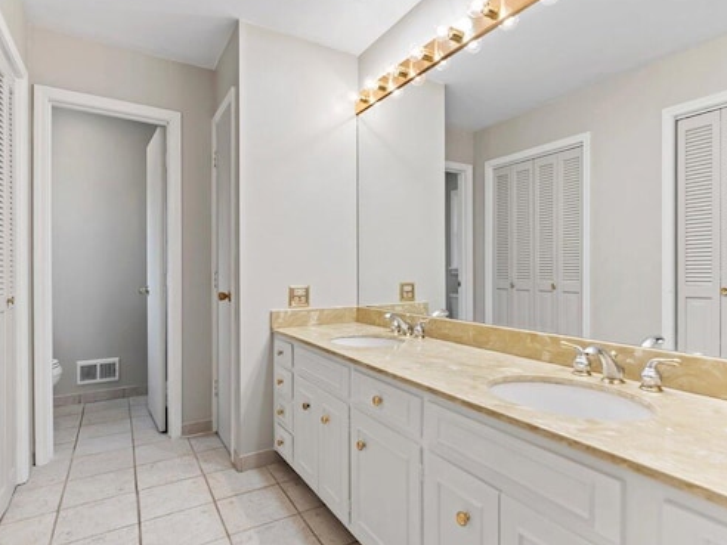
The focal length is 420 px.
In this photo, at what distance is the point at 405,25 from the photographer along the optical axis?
2.22 meters

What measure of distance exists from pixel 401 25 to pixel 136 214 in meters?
2.72

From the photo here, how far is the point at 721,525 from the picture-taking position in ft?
2.00

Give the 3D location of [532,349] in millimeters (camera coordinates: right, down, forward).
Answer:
(616, 279, 1520)

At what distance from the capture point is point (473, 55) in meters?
1.80

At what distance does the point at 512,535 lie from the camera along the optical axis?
94 centimetres

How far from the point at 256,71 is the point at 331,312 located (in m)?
1.41

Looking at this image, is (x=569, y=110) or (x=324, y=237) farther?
(x=324, y=237)

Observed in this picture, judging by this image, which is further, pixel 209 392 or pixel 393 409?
pixel 209 392

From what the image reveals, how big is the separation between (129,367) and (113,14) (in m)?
2.63

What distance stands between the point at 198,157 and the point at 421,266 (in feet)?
5.69

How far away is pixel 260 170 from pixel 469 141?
1.16 m

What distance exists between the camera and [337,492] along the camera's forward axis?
1681 millimetres

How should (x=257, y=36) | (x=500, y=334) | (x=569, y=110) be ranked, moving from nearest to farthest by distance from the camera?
(x=569, y=110) < (x=500, y=334) < (x=257, y=36)

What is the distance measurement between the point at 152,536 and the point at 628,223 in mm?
2109

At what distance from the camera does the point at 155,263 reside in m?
2.98

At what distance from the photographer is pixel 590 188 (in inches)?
53.8

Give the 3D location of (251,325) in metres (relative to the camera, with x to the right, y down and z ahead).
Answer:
(-0.60, 0.29, 2.33)

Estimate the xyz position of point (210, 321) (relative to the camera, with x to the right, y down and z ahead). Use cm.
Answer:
(-103, 33, 291)

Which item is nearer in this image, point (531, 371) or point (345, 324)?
point (531, 371)

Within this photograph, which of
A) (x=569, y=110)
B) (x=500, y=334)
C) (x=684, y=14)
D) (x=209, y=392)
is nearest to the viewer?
(x=684, y=14)

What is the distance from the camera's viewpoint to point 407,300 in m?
2.25

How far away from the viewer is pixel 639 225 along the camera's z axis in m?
1.23
